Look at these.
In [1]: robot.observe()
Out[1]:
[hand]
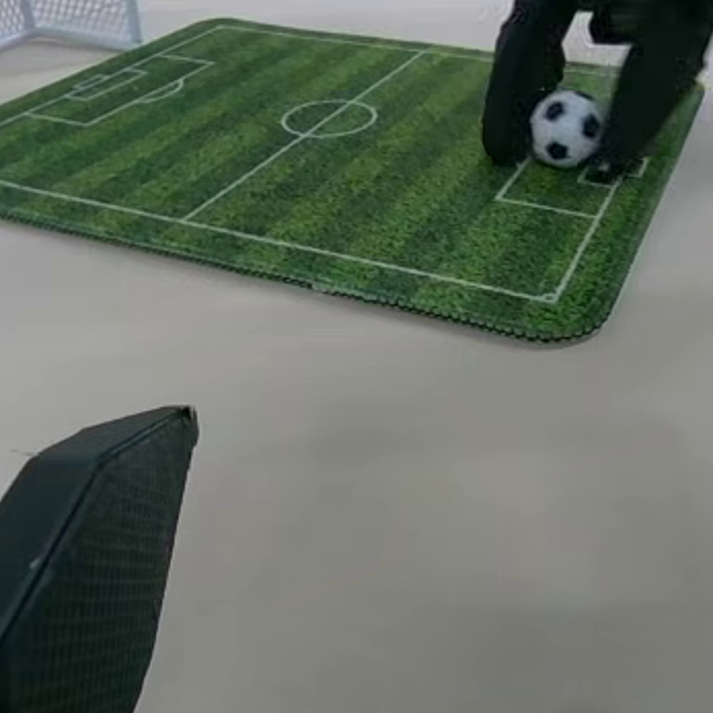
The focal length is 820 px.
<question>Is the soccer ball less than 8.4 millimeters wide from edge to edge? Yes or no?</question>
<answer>No</answer>
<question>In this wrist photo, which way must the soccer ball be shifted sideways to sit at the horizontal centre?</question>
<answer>Left</answer>
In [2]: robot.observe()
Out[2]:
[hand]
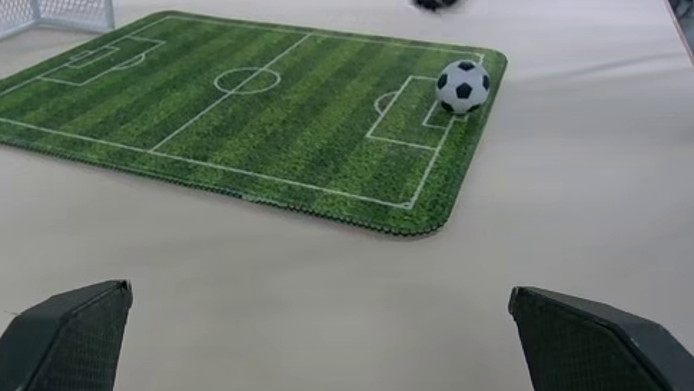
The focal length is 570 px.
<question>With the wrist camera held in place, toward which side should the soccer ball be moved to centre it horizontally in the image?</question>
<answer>Left</answer>
